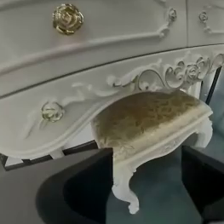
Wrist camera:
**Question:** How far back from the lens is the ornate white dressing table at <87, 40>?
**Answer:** 14.0 cm

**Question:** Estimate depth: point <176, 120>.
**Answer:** 31.1 cm

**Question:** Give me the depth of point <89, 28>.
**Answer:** 13.4 cm

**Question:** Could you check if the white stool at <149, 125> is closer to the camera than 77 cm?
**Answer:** yes

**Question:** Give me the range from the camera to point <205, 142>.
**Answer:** 40.1 cm

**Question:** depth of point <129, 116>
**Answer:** 35.6 cm

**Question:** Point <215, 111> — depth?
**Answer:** 79.4 cm

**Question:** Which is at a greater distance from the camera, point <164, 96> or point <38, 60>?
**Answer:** point <164, 96>

